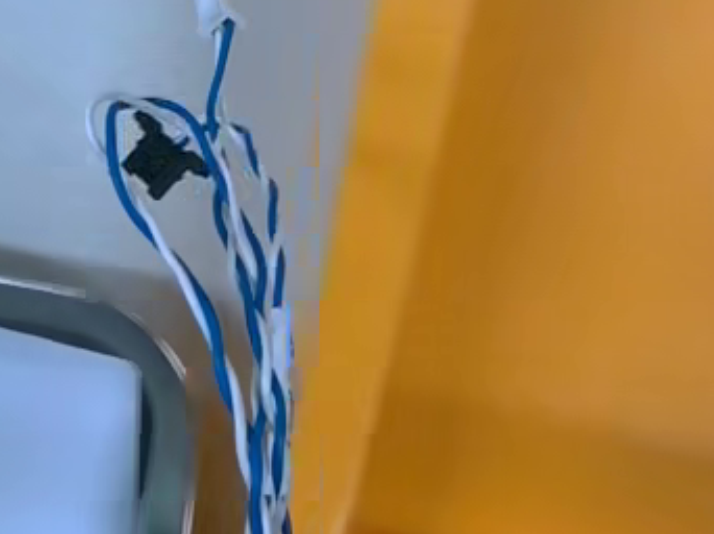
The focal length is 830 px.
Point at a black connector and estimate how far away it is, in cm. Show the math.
Location: (155, 159)
Opposite edges: (141, 180), (174, 140)
Apparent size = sqrt((174 - 141)^2 + (180 - 140)^2) = 52 px
Physical size: about 1.5 cm
Distance from the camera = focal length * physical size / apparent size = 830 * 1.5 / 52 = 23.9 cm
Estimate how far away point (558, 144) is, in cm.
21.1
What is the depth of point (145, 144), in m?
0.224
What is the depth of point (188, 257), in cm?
23.5
